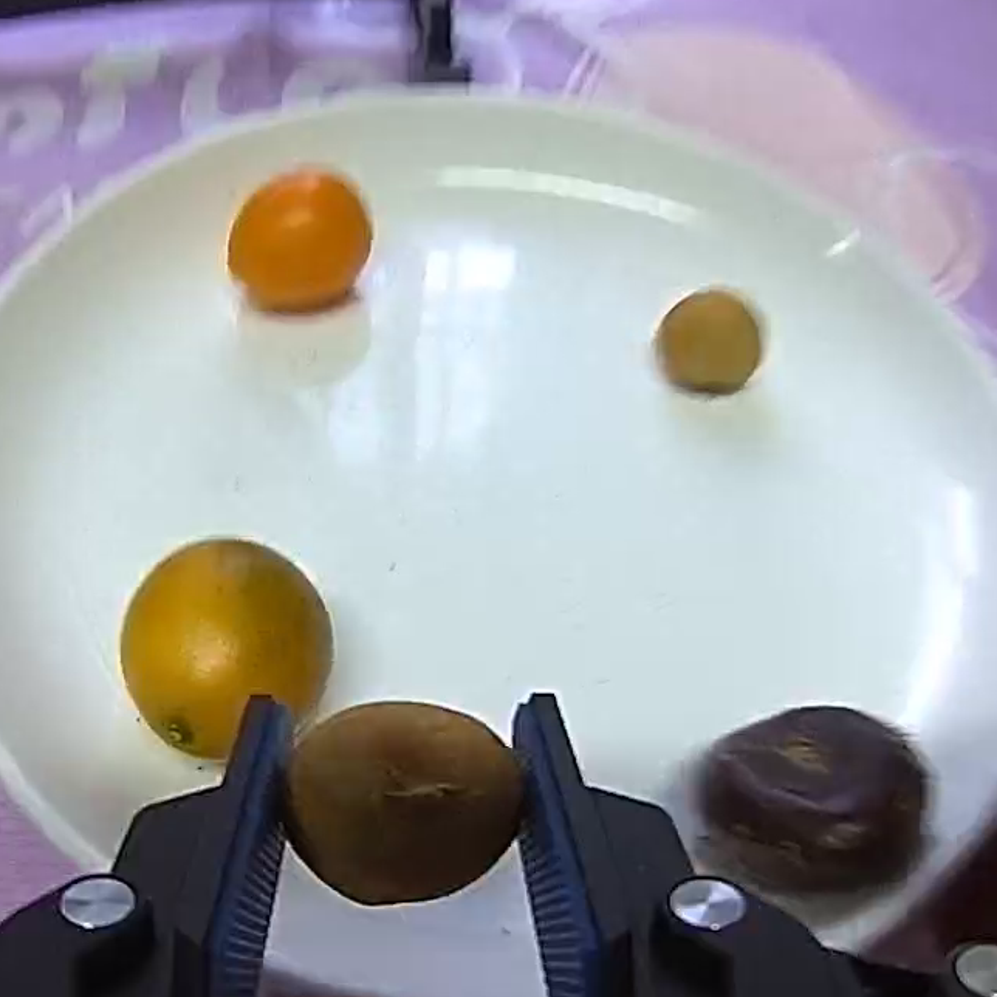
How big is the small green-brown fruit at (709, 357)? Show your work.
Real span ≈ 2.7 cm
Endpoints: (709, 288), (709, 395)
Apparent span = 395 - 288 = 107 px
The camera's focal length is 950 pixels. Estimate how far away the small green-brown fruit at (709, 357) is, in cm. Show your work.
Depth = focal length · real span / apparent span = 950 · 2.7 / 107 = 24.0 cm
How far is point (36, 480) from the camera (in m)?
0.205
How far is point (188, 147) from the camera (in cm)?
25.4
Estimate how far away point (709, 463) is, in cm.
22.7
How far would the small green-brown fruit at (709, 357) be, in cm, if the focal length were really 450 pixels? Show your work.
Depth = focal length · real span / apparent span = 450 · 2.7 / 107 = 11.4 cm
